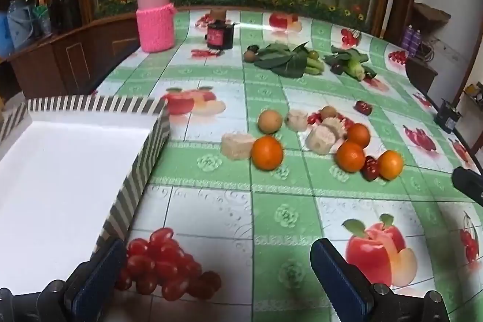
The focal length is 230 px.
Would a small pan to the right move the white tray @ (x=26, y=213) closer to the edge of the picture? yes
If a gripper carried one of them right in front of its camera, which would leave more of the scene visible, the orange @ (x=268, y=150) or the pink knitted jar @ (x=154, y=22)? the orange
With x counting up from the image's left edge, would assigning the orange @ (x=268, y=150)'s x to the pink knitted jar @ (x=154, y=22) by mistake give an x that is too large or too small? too large
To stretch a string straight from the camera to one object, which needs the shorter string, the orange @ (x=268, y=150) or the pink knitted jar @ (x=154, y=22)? the orange
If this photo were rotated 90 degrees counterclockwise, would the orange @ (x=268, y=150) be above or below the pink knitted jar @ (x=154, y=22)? above
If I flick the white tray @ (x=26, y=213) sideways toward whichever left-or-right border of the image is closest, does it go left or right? left
